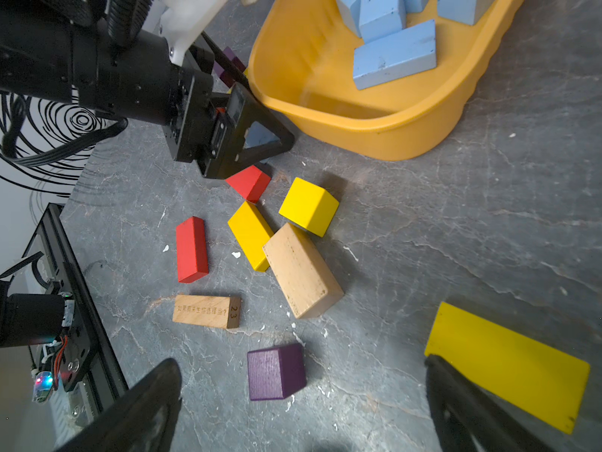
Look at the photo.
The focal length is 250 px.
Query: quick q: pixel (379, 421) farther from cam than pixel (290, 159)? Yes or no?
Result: No.
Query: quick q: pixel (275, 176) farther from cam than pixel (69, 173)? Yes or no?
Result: No.
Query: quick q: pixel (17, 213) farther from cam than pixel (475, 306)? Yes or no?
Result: Yes.
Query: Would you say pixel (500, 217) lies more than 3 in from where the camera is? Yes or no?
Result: Yes.
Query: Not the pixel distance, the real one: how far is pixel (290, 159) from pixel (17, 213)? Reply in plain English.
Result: About 25.5 in.
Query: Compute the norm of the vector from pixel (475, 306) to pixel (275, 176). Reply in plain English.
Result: It comes to 7.2 in.
